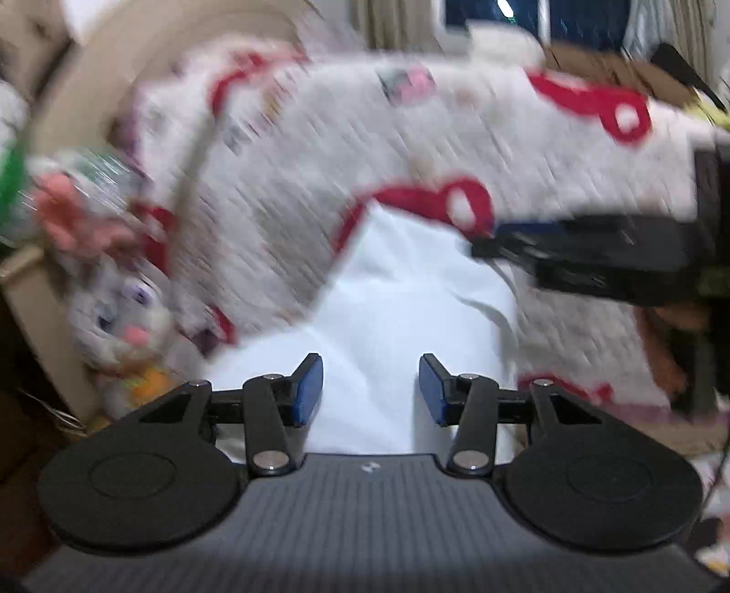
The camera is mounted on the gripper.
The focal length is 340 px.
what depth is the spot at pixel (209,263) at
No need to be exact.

51 centimeters.

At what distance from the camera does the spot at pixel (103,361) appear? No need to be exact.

Around 37 centimeters.

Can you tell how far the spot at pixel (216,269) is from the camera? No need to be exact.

Roughly 50 centimeters.

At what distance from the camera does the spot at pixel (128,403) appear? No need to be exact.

The spot at pixel (128,403) sits about 37 centimeters away.

